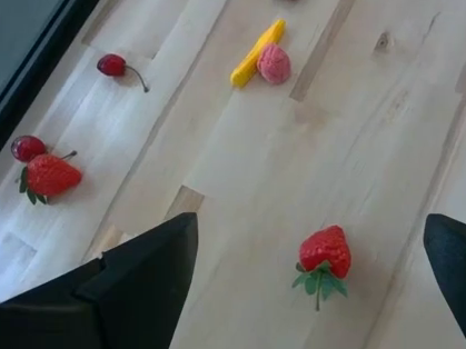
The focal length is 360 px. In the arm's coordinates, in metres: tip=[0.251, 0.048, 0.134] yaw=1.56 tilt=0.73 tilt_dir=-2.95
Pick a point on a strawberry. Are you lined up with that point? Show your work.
Strawberry: at (324, 253)
Going straight down, the gripper lands at: (332, 264)
Error right in the picture ≈ -0.005 m
Error up in the picture ≈ 0.006 m
Picture right, in the arm's axes = (cos(yaw), sin(yaw)) = (cos(1.56), sin(1.56)) = (0.011, 1.000)
Picture up, in the arm's axes = (-sin(yaw), cos(yaw)) = (-1.000, 0.011)
Move = error right × picture right + error up × picture up = -0.005 × (0.011, 1.000) + 0.006 × (-1.000, 0.011) = (-0.006, -0.005) m
Goal = tip + move = (0.251, 0.048) + (-0.006, -0.005) = (0.245, 0.043) m
Length of the move = √((-0.006)² + (-0.005)²) = 0.008 m
Lined up (within 0.02 m)? 0.008 < 0.02, so yes
